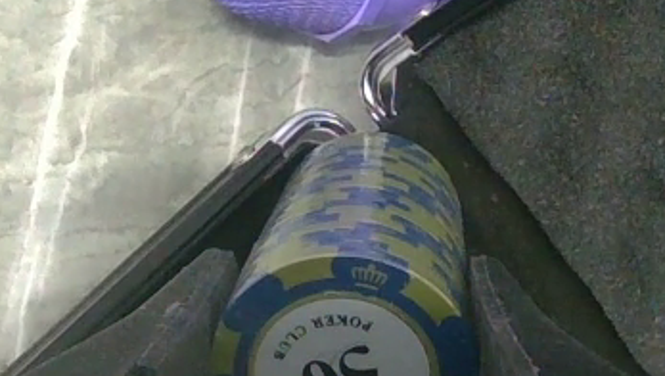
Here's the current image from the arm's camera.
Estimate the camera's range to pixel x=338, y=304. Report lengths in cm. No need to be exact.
Maybe 12 cm.
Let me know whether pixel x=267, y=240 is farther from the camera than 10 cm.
Yep.
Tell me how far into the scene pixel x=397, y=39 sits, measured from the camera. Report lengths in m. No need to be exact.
Its depth is about 0.18 m.
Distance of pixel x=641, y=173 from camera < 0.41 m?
Yep.
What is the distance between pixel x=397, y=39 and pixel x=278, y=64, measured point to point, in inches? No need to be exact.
Around 2 in.
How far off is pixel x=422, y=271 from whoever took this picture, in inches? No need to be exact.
About 5 in.
